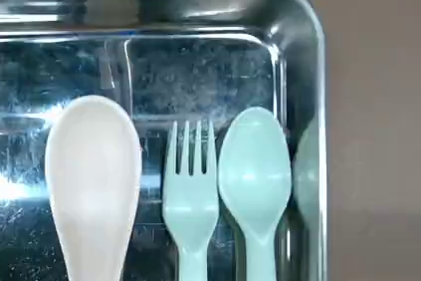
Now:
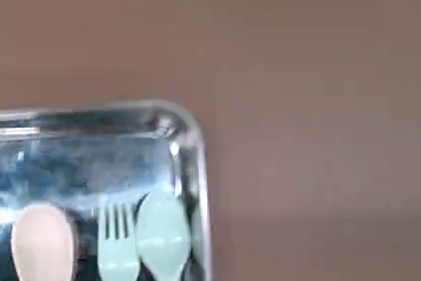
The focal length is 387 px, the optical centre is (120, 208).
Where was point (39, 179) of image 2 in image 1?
[89, 91]
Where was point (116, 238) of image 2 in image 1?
[191, 173]
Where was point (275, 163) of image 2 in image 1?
[418, 85]
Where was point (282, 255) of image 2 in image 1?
[417, 213]
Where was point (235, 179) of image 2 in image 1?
[358, 105]
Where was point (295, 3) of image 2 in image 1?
out of view
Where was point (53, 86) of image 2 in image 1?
out of view
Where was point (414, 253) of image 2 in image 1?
out of view
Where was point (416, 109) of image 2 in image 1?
out of view
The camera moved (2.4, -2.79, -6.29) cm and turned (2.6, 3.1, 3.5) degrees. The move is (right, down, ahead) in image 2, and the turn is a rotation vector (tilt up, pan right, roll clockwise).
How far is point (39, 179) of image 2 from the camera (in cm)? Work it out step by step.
Same point in image 1: (89, 91)
Lens distortion: small
Corrected for the turn = (89, 91) rotated by (-2.6, -3.1, -3.5) degrees = (62, 112)
Disparity in y = 112 − 179 = -67 px
Pixels from centre = 112 − 208 = -96 px
Depth = (focal length × move down − pixels from centre × move ahead) ÷ disparity = (387 × (-2.79) − (-96) × (-6.29)) ÷ (-67) = (-1079.73 − 603.84) ÷ (-67) = -1683.57 ÷ (-67) = 25.1 cm
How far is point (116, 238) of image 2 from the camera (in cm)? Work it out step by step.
Same point in image 1: (191, 173)
Lens distortion: small
Corrected for the turn = (191, 173) rotated by (-2.6, -3.1, -3.5) degrees = (168, 187)
Disparity in x = 168 − 116 = 52 px
Pixels from centre = 168 − 120 = 48 px
Depth = (focal length × move right − pixels from centre × move ahead) ÷ disparity = (387 × 2.4 − 48 × (-6.29)) ÷ 52 = (928.8 − (-301.92)) ÷ 52 = 1230.72 ÷ 52 = 23.7 cm
